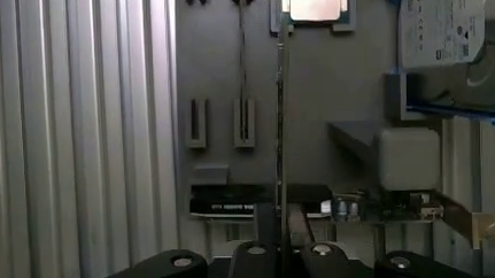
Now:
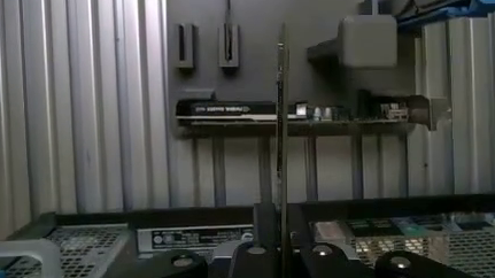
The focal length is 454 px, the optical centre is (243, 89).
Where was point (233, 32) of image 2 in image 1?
[249, 108]
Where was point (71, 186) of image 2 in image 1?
[75, 266]
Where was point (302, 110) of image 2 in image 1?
[327, 207]
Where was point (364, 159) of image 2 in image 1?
[387, 237]
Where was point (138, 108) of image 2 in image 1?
[146, 184]
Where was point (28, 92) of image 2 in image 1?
[28, 166]
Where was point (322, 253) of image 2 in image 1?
on the gripper
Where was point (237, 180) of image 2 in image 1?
hidden
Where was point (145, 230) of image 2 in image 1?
out of view
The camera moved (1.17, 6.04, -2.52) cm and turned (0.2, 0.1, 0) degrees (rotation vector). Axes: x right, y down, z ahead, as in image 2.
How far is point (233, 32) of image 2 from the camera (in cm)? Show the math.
Match in image 1: (249, 108)
Lens distortion: small
With the camera's turn undone = (249, 108) rotated by (-0.2, -0.1, 0) degrees = (248, 110)
Parallax in y = 110 - 32 = 78 px
Pixels from centre = 110 - 89 = 21 px
Depth = (focal length * move down - pixels from centre * move ahead) / parallax = (454 * 6.04 - 21 * (-2.52)) / 78 = (2742.16 - (-52.92)) / 78 = 2795.08 / 78 = 35.8 cm
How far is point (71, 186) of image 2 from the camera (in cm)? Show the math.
Match in image 1: (75, 266)
Lens distortion: small
With the camera's turn undone = (75, 266) rotated by (-0.2, -0.1, 0) degrees = (74, 268)
Parallax in y = 268 - 186 = 82 px
Pixels from centre = 268 - 89 = 179 px
Depth = (focal length * move down - pixels from centre * move ahead) / parallax = (454 * 6.04 - 179 * (-2.52)) / 82 = (2742.16 - (-451.08)) / 82 = 3193.24 / 82 = 38.9 cm
